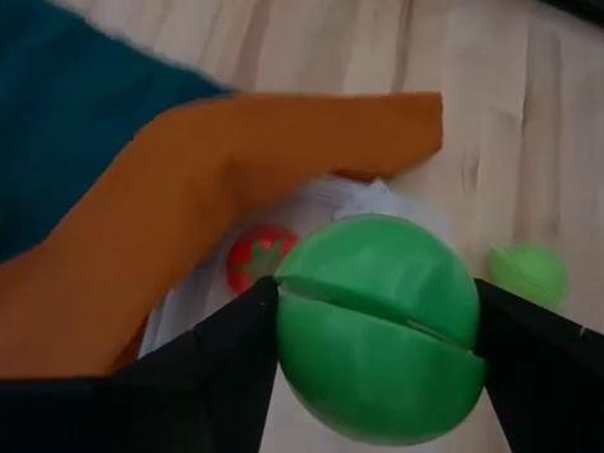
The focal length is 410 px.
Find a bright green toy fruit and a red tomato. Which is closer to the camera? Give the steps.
Bright green toy fruit: pixel (380, 306), depth ≈ 8.1 cm
Red tomato: pixel (263, 244), depth ≈ 25.5 cm
Compare the depths: 8.1 < 25.5
Closer to the camera: bright green toy fruit
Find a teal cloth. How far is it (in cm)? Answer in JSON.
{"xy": [48, 92], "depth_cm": 28.8}
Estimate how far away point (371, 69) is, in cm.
37.6
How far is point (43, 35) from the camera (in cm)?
29.4
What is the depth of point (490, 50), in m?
0.425
